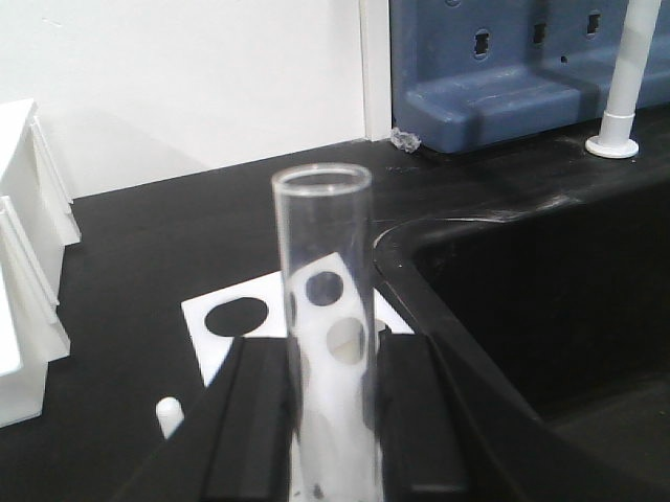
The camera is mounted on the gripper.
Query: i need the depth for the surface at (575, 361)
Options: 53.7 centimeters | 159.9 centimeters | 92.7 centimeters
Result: 53.7 centimeters
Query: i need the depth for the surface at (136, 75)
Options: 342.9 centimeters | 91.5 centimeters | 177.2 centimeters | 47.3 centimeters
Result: 47.3 centimeters
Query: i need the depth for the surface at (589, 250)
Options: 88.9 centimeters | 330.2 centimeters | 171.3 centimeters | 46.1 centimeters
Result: 46.1 centimeters
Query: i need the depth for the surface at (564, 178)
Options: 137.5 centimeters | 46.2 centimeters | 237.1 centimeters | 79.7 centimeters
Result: 46.2 centimeters
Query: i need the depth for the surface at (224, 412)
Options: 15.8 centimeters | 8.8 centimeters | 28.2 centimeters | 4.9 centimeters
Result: 8.8 centimeters
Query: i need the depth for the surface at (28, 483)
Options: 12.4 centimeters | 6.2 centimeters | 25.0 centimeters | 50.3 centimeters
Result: 25.0 centimeters
